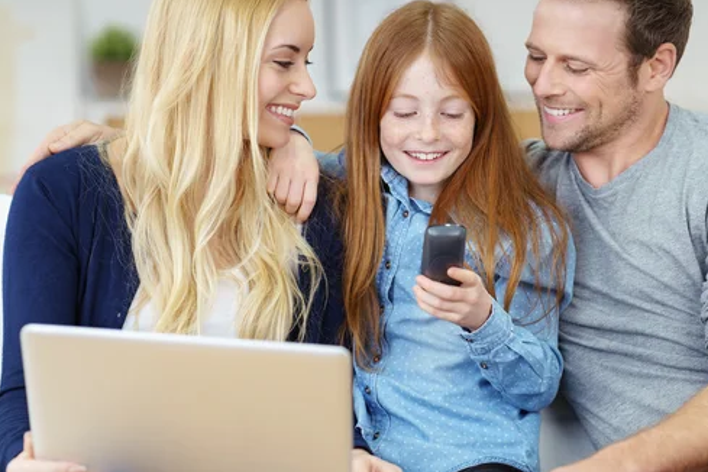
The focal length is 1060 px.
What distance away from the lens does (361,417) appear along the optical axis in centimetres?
177

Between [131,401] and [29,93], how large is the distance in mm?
2970

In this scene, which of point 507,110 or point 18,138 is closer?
point 507,110

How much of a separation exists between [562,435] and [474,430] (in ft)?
0.86

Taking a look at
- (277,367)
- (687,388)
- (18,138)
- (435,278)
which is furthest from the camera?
(18,138)

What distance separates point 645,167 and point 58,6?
2753 millimetres

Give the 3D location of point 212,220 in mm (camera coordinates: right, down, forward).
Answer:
(-227, -24, 1697)

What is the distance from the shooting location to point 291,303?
5.61ft

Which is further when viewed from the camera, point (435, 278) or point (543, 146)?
point (543, 146)

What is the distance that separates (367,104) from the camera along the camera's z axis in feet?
6.00

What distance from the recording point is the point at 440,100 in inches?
69.8

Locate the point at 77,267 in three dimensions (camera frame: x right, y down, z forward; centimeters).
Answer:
(-43, 5, 165)

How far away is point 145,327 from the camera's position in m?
1.67

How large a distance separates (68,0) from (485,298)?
2872 millimetres

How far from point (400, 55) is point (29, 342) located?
86cm

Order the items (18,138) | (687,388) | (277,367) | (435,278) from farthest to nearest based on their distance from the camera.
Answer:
(18,138) → (687,388) → (435,278) → (277,367)

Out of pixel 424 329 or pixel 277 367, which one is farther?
pixel 424 329

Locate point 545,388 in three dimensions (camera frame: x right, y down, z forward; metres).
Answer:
(0.31, 0.25, 1.72)

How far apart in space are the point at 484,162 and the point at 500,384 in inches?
15.3

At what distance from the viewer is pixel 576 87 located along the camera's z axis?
74.9 inches

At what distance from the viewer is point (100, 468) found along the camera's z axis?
4.14 ft

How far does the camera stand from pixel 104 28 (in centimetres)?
392

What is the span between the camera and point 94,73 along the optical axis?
3.91 m
